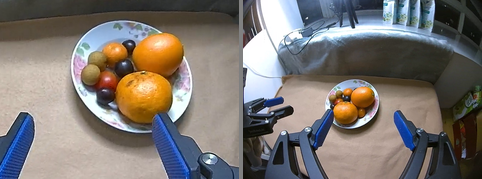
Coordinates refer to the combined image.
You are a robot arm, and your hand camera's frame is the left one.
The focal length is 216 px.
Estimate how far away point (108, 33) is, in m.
0.341
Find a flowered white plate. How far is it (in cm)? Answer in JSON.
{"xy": [185, 84], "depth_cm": 30.4}
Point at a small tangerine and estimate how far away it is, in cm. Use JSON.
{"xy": [114, 52], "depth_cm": 30.9}
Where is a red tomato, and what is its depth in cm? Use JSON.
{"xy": [107, 79], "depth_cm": 28.6}
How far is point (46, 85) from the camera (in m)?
0.300
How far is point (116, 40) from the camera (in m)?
0.345
